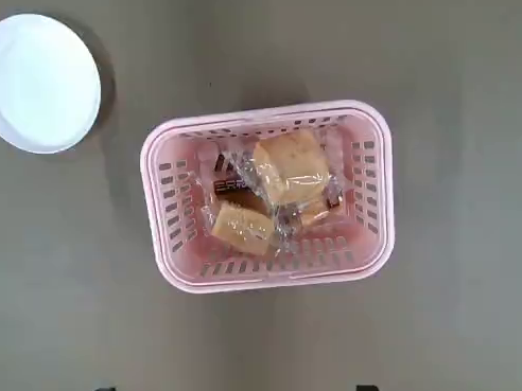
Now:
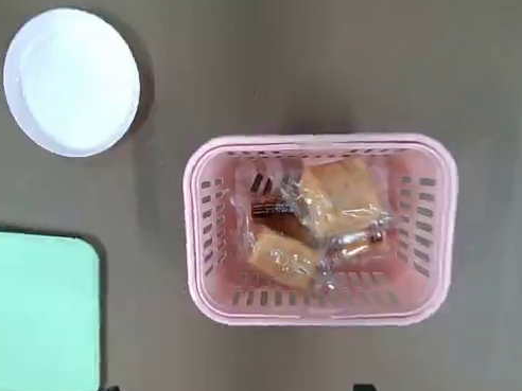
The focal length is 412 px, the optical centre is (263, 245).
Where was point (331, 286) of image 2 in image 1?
[292, 252]
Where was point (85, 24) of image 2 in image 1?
[45, 29]
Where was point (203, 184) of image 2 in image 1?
[161, 166]
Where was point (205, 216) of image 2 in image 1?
[167, 196]
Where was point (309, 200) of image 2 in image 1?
[258, 172]
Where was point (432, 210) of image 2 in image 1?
[374, 171]
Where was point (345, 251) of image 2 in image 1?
[303, 218]
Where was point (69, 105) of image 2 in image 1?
[37, 106]
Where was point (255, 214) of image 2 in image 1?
[218, 191]
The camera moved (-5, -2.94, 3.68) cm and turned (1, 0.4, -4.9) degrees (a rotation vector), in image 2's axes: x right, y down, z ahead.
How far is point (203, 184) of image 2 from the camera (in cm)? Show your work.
Same point in image 1: (161, 166)
Lens distortion: small
Without the rotation = (161, 166) rotated by (-1, -0.4, 4.9) degrees = (165, 165)
Parallax in x = 165 − 203 = -38 px
Pixels from centre = 165 − 263 = -98 px
Depth = (focal length × move right − pixels from centre × move ahead) / parallax = (412 × (-5) − (-98) × 3.68) / (-38) = (-2060 − (-360.64)) / (-38) = -1699.36 / (-38) = 44.7 cm
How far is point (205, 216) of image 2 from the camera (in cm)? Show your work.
Same point in image 1: (167, 196)
Lens distortion: small
Without the rotation = (167, 196) rotated by (-1, -0.4, 4.9) degrees = (168, 195)
Parallax in x = 168 − 205 = -37 px
Pixels from centre = 168 − 263 = -95 px
Depth = (focal length × move right − pixels from centre × move ahead) / parallax = (412 × (-5) − (-95) × 3.68) / (-37) = (-2060 − (-349.6)) / (-37) = -1710.4 / (-37) = 46.2 cm
